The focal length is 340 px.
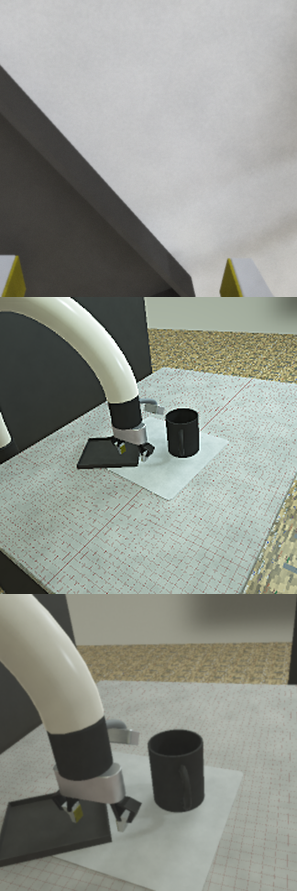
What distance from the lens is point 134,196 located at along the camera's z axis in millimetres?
113

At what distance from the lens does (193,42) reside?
0.284 feet

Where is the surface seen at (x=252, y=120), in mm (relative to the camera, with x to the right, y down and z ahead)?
(30, -8, 101)

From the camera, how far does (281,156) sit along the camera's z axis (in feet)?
0.358

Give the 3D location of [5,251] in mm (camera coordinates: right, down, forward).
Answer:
(-52, 37, 118)

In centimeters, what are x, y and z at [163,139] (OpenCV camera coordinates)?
(0.4, -0.3, 10.2)

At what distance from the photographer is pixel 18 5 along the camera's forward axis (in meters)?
0.077

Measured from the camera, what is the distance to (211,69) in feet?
0.299

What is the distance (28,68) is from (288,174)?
0.284 ft

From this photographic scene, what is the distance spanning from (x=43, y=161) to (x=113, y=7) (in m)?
0.048

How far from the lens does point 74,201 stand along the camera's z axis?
10.8 cm

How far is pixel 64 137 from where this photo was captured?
0.097 metres

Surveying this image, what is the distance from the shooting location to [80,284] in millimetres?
132

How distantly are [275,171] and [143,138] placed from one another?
45 mm

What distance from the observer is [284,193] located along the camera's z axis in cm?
11.8
